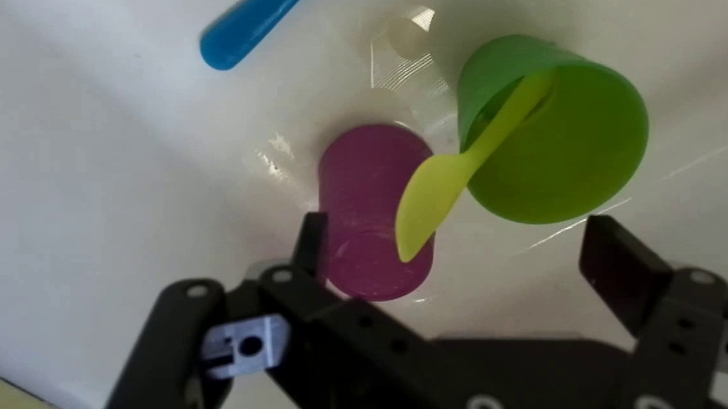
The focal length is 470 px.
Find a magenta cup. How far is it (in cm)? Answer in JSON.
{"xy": [373, 158], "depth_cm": 26.2}
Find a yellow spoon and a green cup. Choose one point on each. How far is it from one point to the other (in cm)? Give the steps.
Yellow spoon: pixel (441, 177), depth ≈ 18.2 cm
Green cup: pixel (564, 161), depth ≈ 23.0 cm
Difference across the image ≈ 6.8 cm
Depth difference = 23.0 - 18.2 = 4.8 cm
Distance = √(difference across the image² + depth difference²) = √(6.8² + 4.8²) = 8.3 cm
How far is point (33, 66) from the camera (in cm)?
22.6
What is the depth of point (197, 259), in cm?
25.2
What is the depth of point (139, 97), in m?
0.266
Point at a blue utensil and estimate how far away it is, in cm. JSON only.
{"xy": [240, 29], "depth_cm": 25.4}
